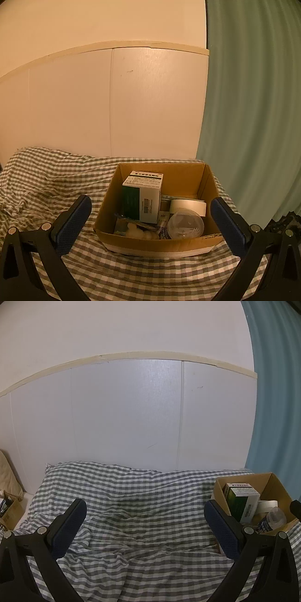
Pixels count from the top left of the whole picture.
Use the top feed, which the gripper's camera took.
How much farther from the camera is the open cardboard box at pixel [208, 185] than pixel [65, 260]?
125 millimetres
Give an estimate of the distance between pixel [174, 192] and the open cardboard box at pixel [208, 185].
98 millimetres
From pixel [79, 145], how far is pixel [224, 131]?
546 millimetres
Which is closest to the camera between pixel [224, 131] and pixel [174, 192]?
pixel [174, 192]
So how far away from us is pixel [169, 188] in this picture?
352 millimetres
